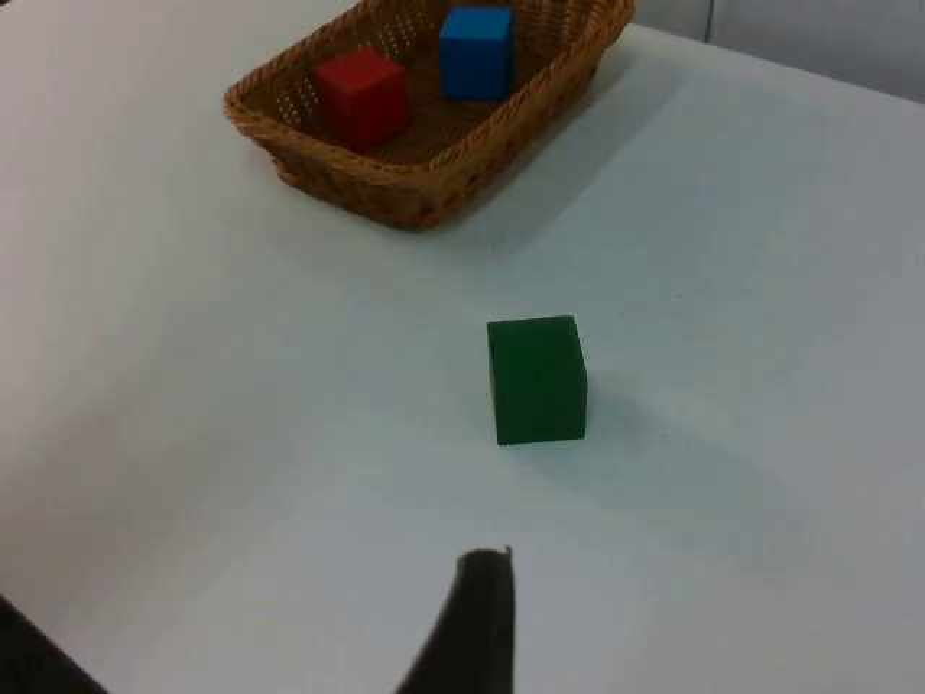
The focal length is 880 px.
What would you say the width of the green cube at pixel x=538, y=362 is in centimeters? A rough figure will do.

5 centimeters.

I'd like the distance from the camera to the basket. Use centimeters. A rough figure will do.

55 centimeters.

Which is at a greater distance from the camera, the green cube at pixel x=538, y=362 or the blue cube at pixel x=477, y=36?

The blue cube.

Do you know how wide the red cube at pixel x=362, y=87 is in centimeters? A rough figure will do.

7 centimeters.

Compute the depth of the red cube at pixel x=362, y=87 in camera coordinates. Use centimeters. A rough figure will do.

63 centimeters.

